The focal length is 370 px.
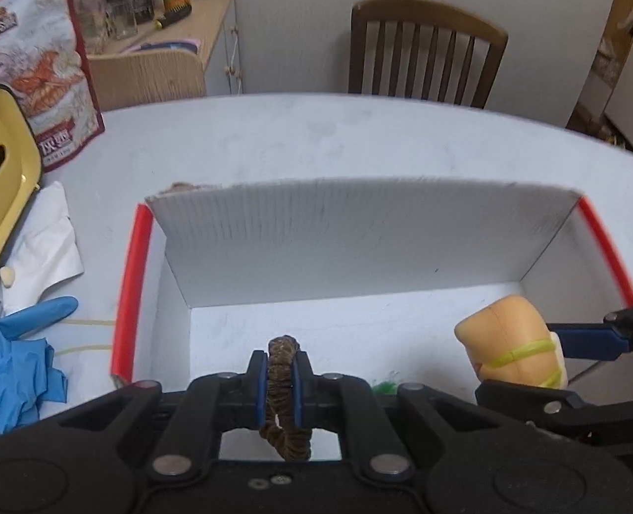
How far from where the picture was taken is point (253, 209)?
19.3cm

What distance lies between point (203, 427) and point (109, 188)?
1.088 feet

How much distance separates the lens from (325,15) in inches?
35.20

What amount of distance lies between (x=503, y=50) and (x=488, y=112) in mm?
588

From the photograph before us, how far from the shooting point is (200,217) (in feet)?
0.622

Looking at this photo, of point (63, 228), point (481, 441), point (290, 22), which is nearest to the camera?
point (481, 441)

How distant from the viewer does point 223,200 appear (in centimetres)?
18.4

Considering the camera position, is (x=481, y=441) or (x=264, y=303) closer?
(x=481, y=441)

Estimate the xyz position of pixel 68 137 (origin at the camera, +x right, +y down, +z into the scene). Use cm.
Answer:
(-27.6, -13.9, 33.2)

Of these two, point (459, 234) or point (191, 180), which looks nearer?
point (459, 234)

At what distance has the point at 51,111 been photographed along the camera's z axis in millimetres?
298

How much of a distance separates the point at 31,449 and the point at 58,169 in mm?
401

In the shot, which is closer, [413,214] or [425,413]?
[425,413]

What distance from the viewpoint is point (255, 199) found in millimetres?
188

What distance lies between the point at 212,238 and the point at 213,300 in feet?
0.200

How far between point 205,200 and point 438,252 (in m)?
0.154

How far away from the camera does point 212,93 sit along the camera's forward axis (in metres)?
0.504

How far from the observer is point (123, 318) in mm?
135

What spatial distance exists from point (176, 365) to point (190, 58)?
387mm

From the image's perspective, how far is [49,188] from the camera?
31.2 cm

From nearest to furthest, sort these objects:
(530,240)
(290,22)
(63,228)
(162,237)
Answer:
(162,237) → (530,240) → (63,228) → (290,22)

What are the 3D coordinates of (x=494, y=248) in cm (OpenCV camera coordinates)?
(12.9, -0.7, 24.4)

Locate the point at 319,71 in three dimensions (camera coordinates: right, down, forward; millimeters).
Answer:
(19, -576, 1044)
